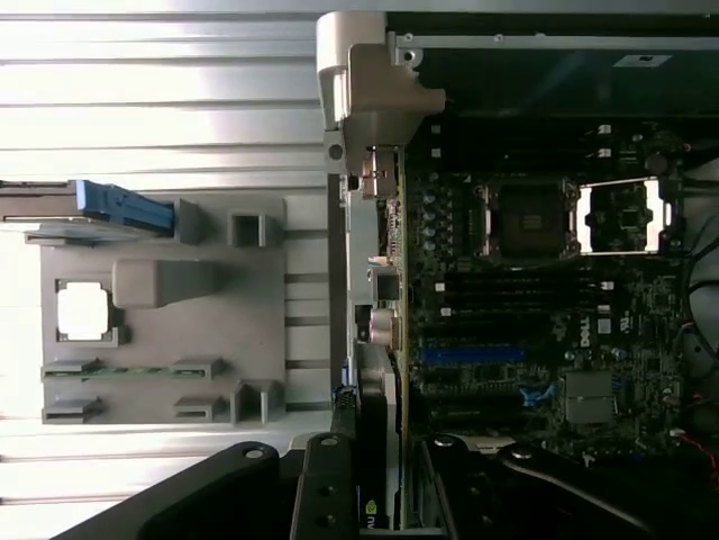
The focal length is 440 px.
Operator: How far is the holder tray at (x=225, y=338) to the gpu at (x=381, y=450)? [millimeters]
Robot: 303 mm
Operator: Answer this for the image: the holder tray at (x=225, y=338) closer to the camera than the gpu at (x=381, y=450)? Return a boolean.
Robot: false
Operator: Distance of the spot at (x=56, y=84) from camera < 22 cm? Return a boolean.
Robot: false
